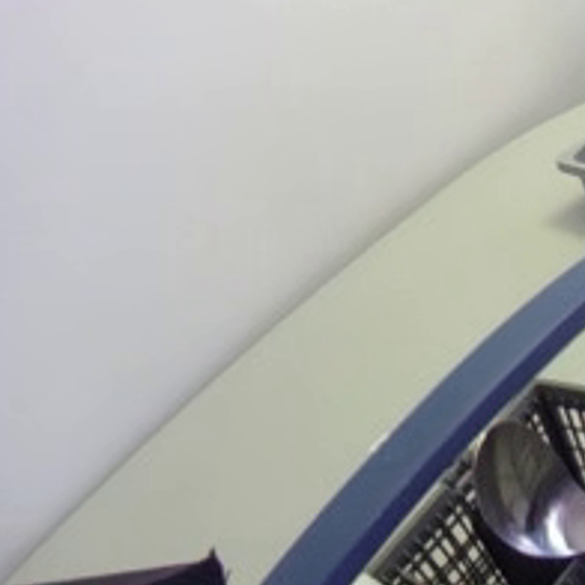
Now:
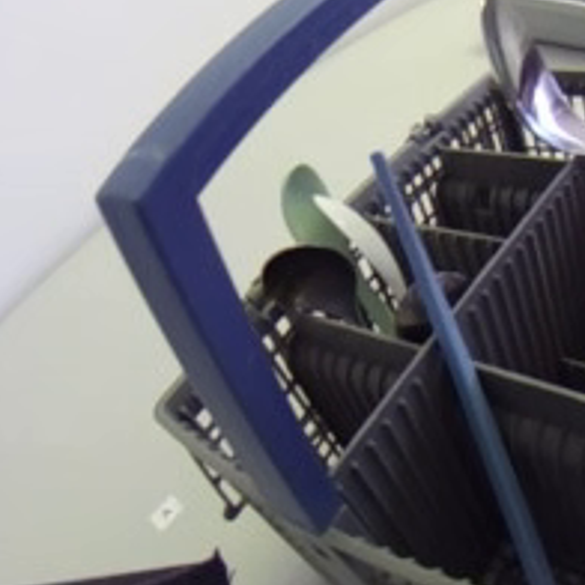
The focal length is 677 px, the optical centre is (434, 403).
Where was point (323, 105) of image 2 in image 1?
[399, 286]
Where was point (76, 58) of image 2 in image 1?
[152, 238]
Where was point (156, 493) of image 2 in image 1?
out of view
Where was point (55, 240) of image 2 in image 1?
[144, 412]
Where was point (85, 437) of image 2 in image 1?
out of view
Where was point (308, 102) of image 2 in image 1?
[386, 278]
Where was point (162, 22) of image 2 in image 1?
[236, 195]
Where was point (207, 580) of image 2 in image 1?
on the gripper
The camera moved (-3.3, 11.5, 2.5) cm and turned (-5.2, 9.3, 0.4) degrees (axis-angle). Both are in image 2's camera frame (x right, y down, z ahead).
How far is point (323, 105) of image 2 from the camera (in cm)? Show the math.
Same point in image 1: (399, 286)
Lens distortion: too large to triangulate
Depth ≈ 61.0 cm
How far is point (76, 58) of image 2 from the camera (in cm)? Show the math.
Same point in image 1: (152, 238)
Lens distortion: too large to triangulate
Depth ≈ 52.0 cm
